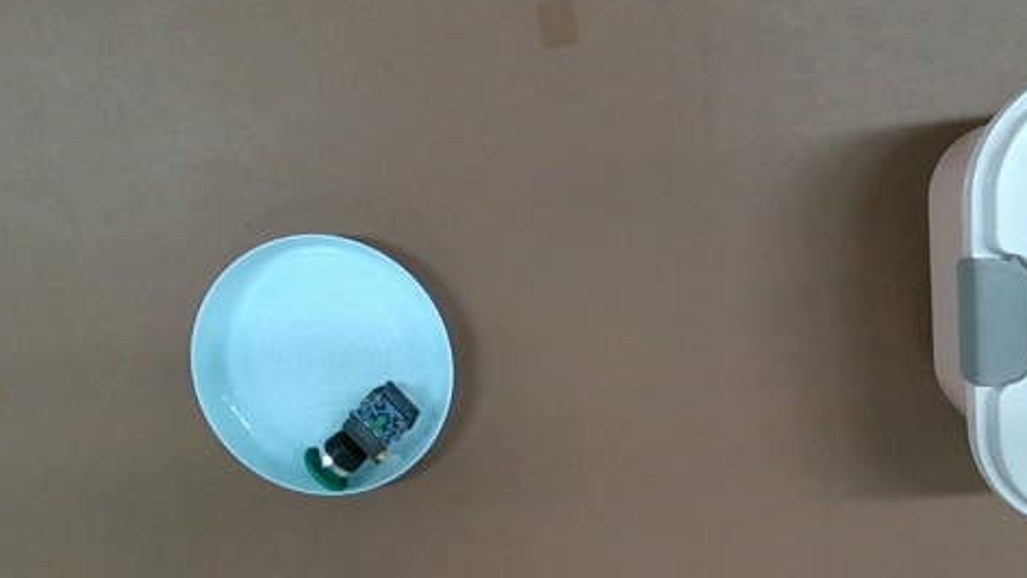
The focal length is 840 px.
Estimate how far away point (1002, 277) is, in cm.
40.9
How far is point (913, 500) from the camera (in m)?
0.590
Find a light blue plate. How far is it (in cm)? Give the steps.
Location: (315, 318)
Endpoints: (227, 269), (417, 460)
Size in the image = √((417 − 227)² + (460 − 269)²) = 269 px
Real size ≈ 18.5 cm
Depth = focal length × real size ÷ size in the image = 840 × 18.5 ÷ 269 = 57.8 cm
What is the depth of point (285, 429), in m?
0.604
